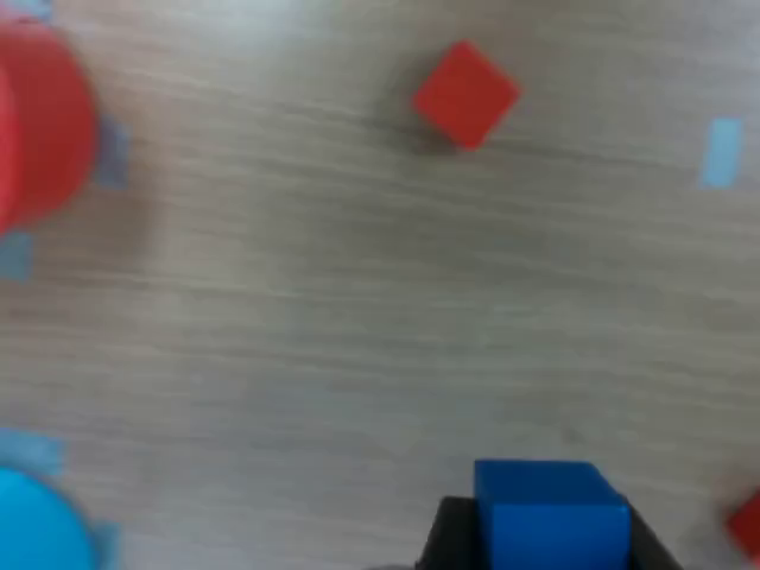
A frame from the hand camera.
Hey, could you tell me where the red cup sits relative to the gripper camera? Give me x, y, z in cm, with the axes defined as x right, y down, z forward. (-9.7, -5.0, 21.6)
